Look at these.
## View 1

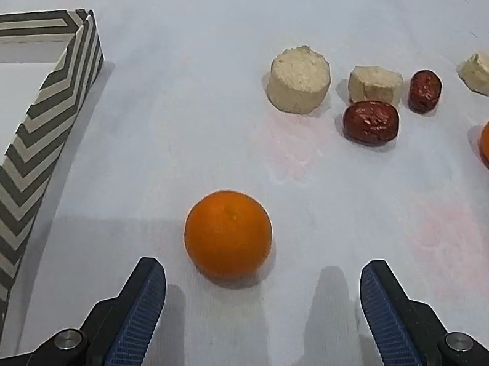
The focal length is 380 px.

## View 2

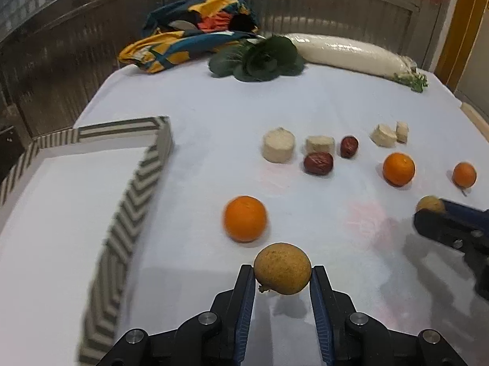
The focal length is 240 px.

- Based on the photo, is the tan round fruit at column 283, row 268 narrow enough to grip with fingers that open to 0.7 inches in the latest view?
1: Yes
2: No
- 2
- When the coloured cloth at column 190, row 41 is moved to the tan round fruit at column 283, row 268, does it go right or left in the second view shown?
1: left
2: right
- 2
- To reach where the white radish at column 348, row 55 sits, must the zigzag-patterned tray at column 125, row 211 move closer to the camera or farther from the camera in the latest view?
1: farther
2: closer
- 1
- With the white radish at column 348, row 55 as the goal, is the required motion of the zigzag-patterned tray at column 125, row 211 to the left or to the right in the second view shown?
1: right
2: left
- 1
